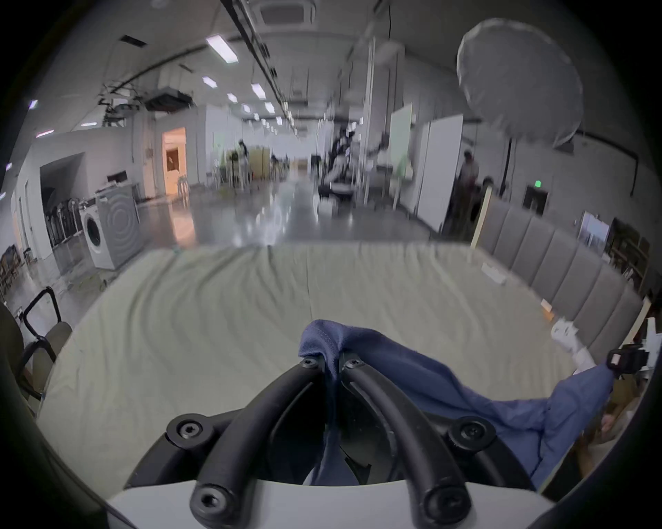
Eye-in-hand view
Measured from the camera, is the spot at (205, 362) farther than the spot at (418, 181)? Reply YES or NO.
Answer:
NO
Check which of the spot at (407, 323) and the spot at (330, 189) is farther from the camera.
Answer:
spot at (330, 189)
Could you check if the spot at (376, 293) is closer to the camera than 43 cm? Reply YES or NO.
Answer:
NO
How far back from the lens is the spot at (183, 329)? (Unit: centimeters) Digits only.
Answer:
40.9
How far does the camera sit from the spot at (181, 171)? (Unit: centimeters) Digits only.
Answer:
486.6
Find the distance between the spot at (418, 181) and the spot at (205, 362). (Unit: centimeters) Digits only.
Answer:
387.6
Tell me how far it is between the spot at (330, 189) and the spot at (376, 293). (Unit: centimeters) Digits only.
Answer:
342.6
